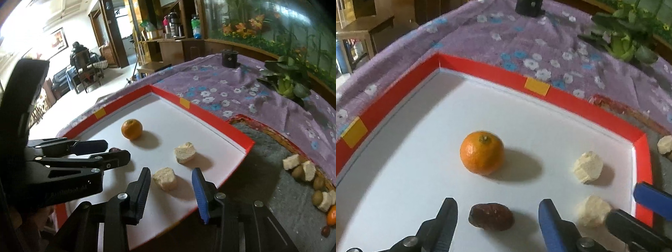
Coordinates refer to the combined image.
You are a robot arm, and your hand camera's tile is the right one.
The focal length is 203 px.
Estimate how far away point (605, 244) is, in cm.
13.7
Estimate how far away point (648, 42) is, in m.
0.282
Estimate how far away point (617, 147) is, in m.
0.199
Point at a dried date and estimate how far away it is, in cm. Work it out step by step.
Location: (492, 216)
Edges: (489, 230), (495, 202)
Size in pixels = sqrt((495 - 489)^2 + (230 - 202)^2) = 29 px
Real size: about 1.9 cm
Depth = focal length * real size / size in pixels = 203 * 1.9 / 29 = 13.3 cm
